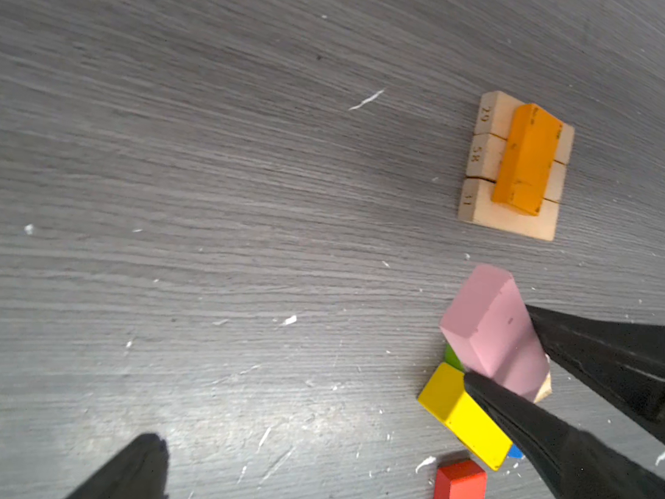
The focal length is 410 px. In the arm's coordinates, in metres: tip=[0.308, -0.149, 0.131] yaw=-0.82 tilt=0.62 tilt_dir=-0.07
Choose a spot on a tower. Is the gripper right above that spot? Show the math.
Tower: at (516, 167)
Where the gripper would land: (240, 323)
Offset right in the picture ≈ 0.154 m
Offset up in the picture ≈ 0.074 m
Picture right, in the arm's axes = (cos(yaw), sin(yaw)) = (cos(-0.82), sin(-0.82)) = (0.682, -0.731)
Picture up, in the arm's axes = (-sin(yaw), cos(yaw)) = (0.731, 0.682)
Move = offset right × picture right + offset up × picture up = 0.154 × (0.682, -0.731) + 0.074 × (0.731, 0.682) = (0.159, -0.062) m
New position = tip + move = (0.308, -0.149) + (0.159, -0.062) = (0.467, -0.211) m
Length of the move = √(0.159² + (-0.062)²) = 0.171 m
Lined up (within 0.02 m)? 0.171 ≥ 0.02, so no
